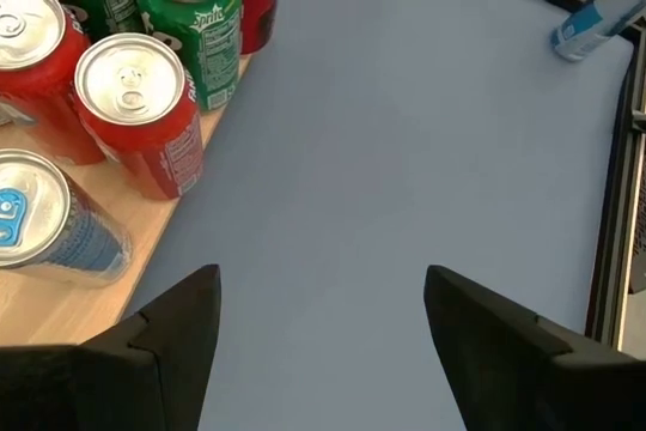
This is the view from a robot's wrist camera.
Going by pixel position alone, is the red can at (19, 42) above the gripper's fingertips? yes
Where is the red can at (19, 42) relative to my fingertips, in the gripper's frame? left by 15.0 cm, up by 7.0 cm and forward by 11.7 cm
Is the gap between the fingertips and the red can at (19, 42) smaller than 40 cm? yes
